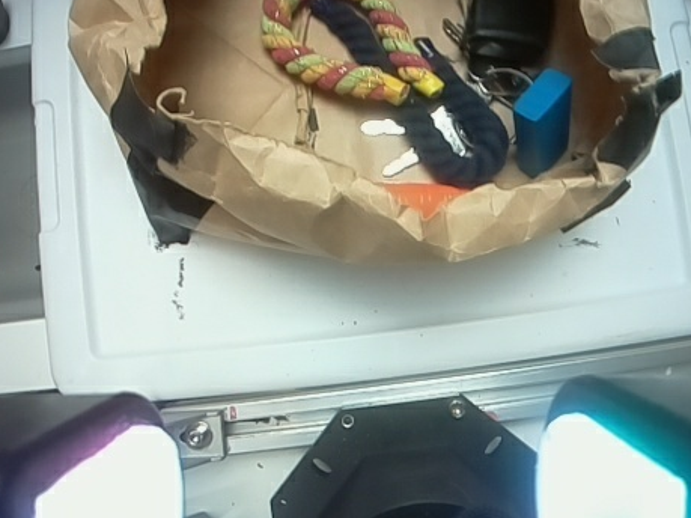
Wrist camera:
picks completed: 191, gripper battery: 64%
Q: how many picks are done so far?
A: 191 picks
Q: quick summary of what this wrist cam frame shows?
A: An open, crumpled brown paper bag with black tape on its rim sits on a white plastic surface, holding a multicolored rope loop, a dark knitted item, a blue block and other small items.
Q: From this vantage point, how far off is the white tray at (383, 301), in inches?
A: 11.0 inches.
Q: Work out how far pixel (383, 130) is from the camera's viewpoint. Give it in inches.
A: 11.3 inches.
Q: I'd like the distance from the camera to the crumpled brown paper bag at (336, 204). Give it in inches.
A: 7.0 inches.
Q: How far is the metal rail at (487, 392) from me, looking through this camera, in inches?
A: 11.0 inches.
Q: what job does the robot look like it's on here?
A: Probably picking items from or placing them into a container
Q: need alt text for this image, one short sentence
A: Gripper camera view of assorted small items in a taped paper bag.
